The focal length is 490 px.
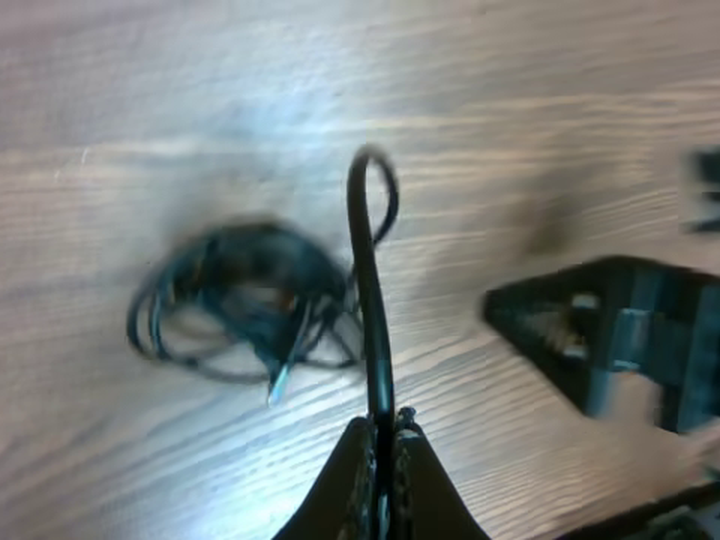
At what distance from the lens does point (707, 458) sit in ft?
1.445

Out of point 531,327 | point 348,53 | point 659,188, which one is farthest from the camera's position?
point 659,188

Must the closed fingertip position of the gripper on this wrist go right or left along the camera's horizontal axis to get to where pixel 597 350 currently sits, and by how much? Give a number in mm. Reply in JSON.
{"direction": "right", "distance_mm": 90}

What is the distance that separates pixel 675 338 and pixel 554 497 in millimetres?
281

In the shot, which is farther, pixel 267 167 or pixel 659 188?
pixel 659 188

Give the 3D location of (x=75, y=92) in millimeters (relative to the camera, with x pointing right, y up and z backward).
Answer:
(-161, 101, -286)

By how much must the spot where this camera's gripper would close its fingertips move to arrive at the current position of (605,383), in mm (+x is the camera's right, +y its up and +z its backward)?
(93, -12, -93)

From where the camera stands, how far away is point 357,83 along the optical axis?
31.9cm

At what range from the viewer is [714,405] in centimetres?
19.2

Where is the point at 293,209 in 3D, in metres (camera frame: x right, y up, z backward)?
(-0.043, 0.040, -0.322)

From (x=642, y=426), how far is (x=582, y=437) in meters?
0.063

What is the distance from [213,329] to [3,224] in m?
0.130

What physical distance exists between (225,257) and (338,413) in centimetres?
13.5

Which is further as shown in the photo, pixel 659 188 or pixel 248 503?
pixel 659 188

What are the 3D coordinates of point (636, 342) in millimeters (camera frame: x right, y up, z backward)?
(112, -29, -189)

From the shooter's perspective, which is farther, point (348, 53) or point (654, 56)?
point (654, 56)

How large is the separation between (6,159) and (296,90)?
0.168 m

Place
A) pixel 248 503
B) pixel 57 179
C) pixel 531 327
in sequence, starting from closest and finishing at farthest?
pixel 531 327, pixel 57 179, pixel 248 503

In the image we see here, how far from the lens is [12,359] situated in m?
0.299

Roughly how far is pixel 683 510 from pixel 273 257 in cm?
42.5

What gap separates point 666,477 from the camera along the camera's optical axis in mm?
432

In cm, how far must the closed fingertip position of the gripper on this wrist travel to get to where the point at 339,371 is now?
25.5

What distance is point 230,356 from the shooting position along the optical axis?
328 millimetres

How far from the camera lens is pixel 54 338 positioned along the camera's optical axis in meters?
0.303

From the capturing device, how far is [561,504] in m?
0.409

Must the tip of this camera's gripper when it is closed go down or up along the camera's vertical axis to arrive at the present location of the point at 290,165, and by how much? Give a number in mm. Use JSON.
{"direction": "up", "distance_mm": 101}

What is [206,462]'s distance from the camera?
335 millimetres
